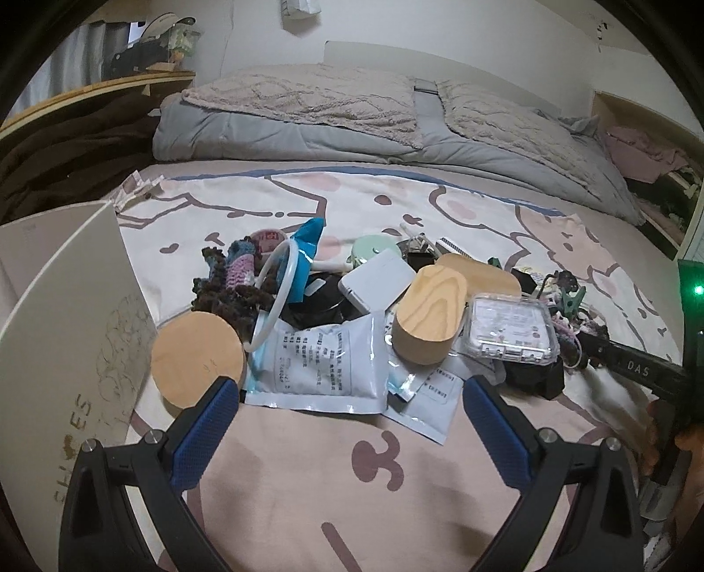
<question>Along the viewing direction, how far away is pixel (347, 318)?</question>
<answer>Around 20.0 cm.</answer>
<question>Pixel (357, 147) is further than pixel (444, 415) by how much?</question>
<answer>Around 45.2 cm.</answer>
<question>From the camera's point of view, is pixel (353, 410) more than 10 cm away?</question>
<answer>Yep.</answer>
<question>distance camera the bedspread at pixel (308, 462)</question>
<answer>Around 13.1 cm.</answer>
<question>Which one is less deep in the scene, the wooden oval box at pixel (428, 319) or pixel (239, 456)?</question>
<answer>Pixel (239, 456).</answer>
